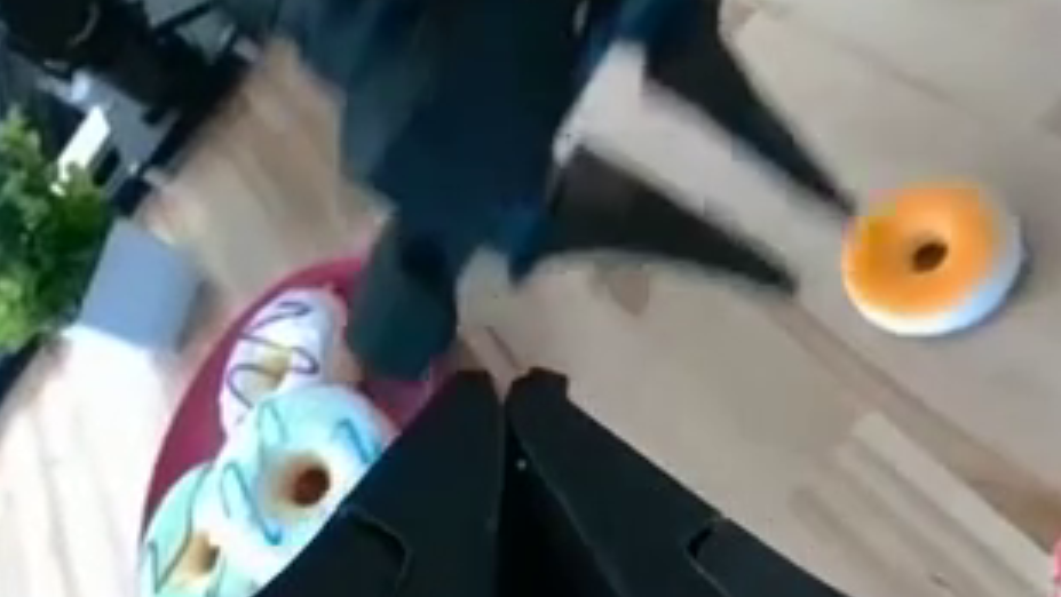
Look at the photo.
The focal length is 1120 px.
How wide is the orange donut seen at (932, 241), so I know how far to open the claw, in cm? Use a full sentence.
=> The width across the orange donut seen at (932, 241) works out to 4.9 cm.
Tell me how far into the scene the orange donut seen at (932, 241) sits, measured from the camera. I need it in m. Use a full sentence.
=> The orange donut seen at (932, 241) appears at a camera distance of 0.324 m.
